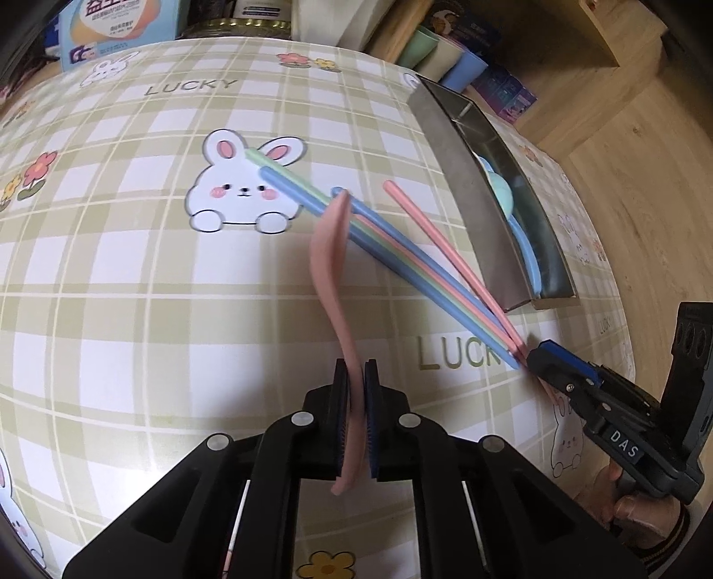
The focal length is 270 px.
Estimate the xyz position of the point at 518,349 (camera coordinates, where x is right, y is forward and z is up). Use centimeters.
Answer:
(12.3, 17.7, -4.0)

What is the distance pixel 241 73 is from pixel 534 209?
1.071 ft

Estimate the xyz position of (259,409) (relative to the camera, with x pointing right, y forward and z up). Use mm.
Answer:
(-43, 111, -51)

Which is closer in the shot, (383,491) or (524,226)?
(383,491)

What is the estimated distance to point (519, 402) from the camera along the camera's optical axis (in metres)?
0.168

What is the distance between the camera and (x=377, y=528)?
0.346ft

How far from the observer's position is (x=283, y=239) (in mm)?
145

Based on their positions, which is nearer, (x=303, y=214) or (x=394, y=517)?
(x=394, y=517)

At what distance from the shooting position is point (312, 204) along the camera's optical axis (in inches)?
6.15

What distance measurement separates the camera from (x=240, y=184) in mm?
148

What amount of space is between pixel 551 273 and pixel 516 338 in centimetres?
8.9

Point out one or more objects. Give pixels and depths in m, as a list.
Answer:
- pink spoon (329, 249): 0.124 m

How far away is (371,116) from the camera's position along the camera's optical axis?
8.90 inches

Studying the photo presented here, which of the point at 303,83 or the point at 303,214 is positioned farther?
the point at 303,83

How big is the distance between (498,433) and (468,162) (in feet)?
0.687

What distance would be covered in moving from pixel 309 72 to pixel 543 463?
451 millimetres

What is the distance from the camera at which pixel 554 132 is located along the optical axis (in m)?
0.426

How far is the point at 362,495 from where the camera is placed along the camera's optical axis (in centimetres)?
11.1
